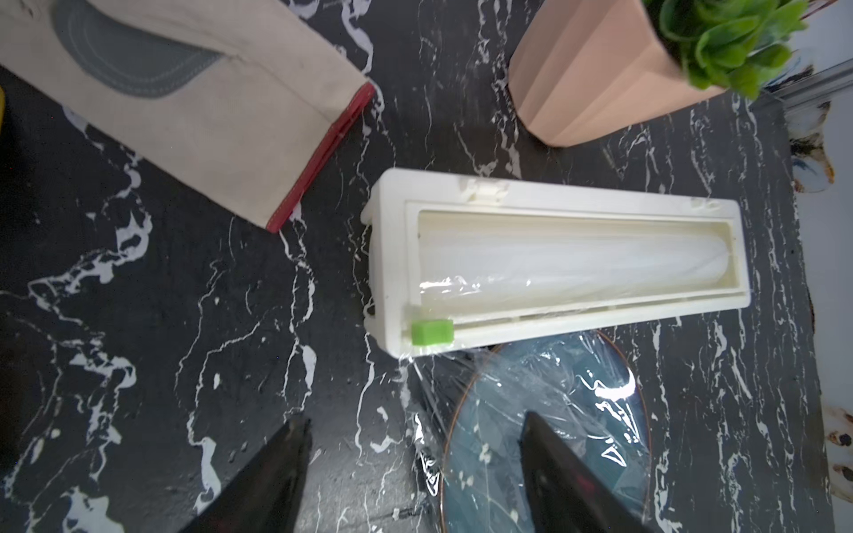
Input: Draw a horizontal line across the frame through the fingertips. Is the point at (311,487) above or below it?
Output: below
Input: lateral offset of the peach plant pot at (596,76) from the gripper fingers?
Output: right by 123 mm
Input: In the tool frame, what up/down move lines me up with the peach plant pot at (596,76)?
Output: up by 102 mm
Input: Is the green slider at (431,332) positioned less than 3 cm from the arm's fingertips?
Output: no
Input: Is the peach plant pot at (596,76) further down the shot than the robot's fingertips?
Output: no
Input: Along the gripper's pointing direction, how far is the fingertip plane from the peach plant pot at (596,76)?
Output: 173 mm
